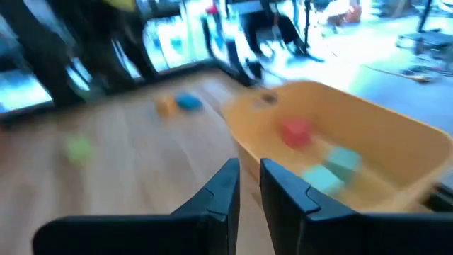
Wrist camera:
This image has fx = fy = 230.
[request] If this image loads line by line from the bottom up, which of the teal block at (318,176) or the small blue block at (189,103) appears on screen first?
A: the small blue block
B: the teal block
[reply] B: the teal block
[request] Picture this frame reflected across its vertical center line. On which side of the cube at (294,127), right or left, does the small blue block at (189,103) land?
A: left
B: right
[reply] B: right
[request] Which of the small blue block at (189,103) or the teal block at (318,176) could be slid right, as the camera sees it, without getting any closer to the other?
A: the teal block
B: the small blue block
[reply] A: the teal block
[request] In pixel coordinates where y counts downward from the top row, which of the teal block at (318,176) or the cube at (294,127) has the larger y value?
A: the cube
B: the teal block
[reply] B: the teal block
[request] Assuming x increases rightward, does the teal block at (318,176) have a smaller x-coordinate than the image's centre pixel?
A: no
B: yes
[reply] A: no
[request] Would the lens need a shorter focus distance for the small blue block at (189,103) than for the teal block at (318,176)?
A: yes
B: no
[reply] B: no
